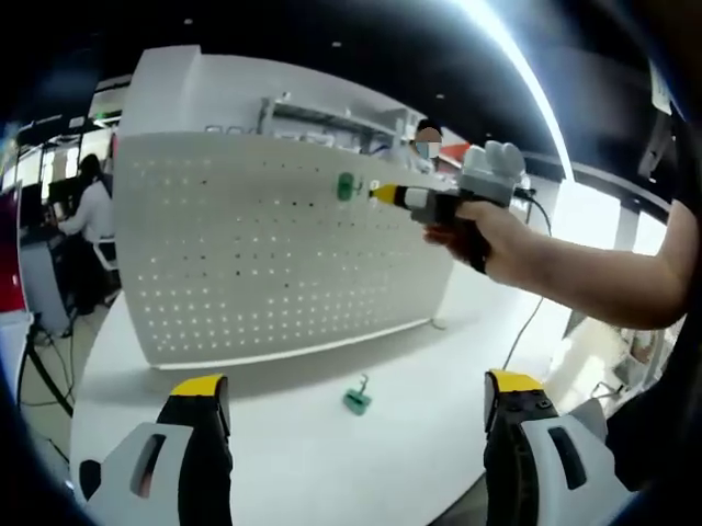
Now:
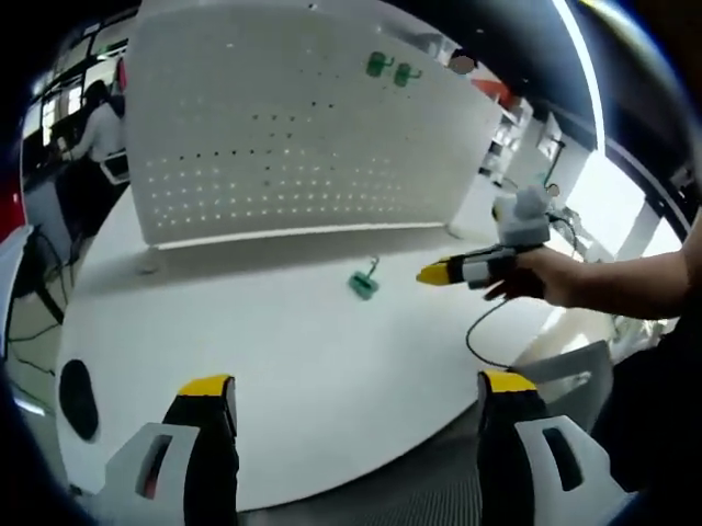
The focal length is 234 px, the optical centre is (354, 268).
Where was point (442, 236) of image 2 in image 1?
[428, 331]
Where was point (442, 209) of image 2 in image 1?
[425, 305]
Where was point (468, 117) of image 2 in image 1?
hidden
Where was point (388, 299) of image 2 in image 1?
[382, 410]
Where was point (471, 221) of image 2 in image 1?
[455, 306]
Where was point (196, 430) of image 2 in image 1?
on the gripper
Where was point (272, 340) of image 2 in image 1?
[279, 459]
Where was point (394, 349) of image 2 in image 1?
[391, 455]
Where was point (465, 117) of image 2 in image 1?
hidden
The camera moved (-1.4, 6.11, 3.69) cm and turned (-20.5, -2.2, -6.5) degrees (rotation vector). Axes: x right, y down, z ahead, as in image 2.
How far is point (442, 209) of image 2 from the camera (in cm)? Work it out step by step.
In image 1: (425, 305)
Lens distortion: too large to triangulate
Depth: about 56.0 cm
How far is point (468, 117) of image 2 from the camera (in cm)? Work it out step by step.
In image 1: hidden, so can't triangulate
Depth: about 37.7 cm
